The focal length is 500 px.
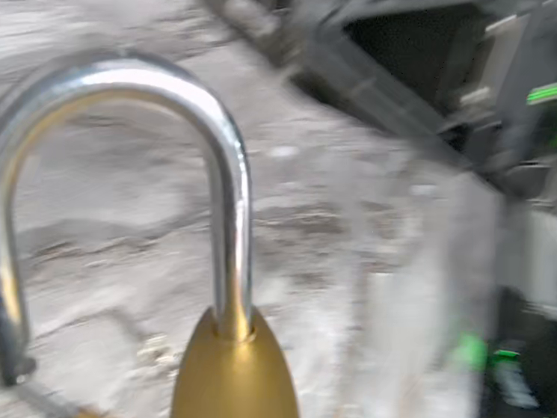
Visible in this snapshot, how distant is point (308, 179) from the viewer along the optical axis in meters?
0.488

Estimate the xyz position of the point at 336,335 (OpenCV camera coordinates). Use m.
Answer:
(0.043, 0.090, 0.394)

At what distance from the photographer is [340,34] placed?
0.498 ft

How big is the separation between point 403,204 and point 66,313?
360 mm

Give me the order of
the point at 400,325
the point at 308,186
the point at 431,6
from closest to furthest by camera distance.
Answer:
the point at 431,6, the point at 400,325, the point at 308,186

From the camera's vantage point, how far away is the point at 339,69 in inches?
6.07

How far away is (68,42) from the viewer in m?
0.435

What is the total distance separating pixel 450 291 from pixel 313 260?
0.152m

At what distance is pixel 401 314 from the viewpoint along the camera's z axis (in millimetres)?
442

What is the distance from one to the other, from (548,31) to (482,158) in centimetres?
4.4

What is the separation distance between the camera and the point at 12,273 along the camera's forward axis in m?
0.067

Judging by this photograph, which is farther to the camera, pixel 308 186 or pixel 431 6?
pixel 308 186

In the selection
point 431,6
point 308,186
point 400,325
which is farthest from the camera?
point 308,186

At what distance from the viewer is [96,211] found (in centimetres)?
35.1

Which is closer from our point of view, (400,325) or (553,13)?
(553,13)

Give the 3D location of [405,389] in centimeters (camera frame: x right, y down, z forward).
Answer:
(9.5, 12.8, 39.6)

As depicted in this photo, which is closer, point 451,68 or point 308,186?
point 451,68

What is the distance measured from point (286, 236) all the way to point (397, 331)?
0.385ft

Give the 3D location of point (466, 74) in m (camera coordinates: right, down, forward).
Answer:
(0.062, -0.042, 0.171)

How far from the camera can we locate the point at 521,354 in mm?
430

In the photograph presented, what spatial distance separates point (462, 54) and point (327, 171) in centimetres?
34.1

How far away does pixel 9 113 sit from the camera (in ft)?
0.191

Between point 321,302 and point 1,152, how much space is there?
14.21 inches
